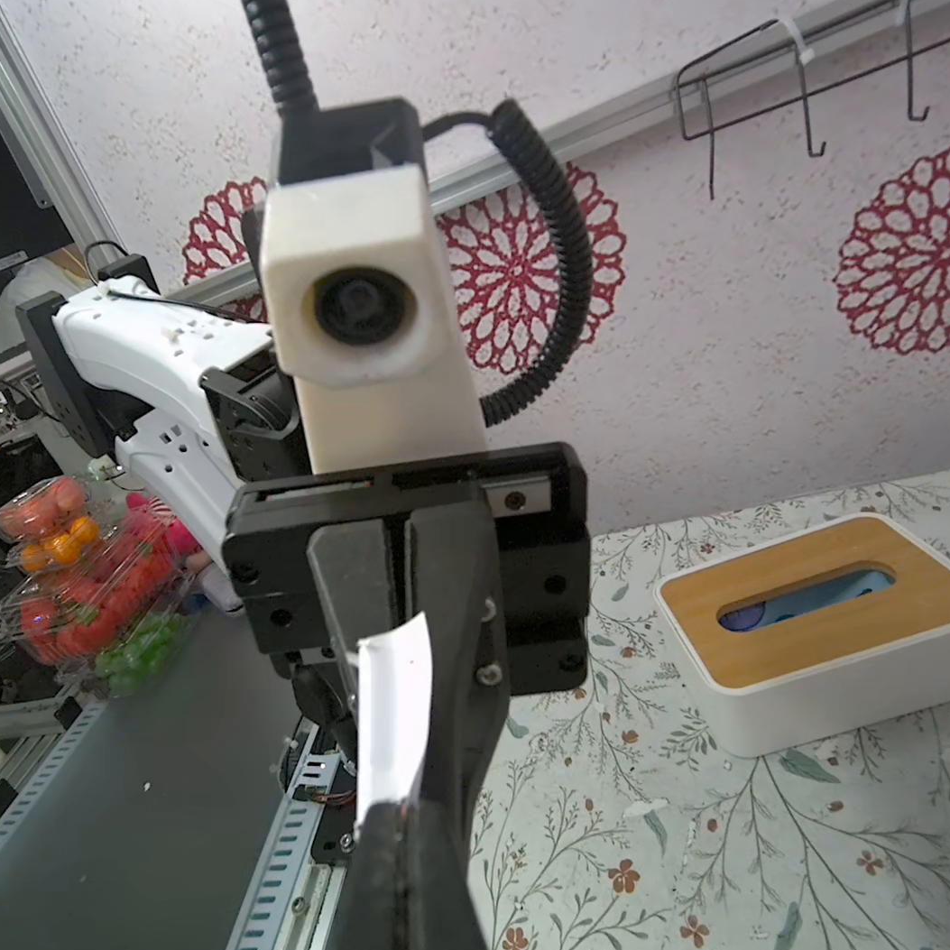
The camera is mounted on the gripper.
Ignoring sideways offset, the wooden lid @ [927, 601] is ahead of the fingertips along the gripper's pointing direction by 26.2 centimeters.
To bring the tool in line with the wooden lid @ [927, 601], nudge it right.
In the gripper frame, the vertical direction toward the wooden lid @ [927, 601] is down.
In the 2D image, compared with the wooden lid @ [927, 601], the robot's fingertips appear lower.
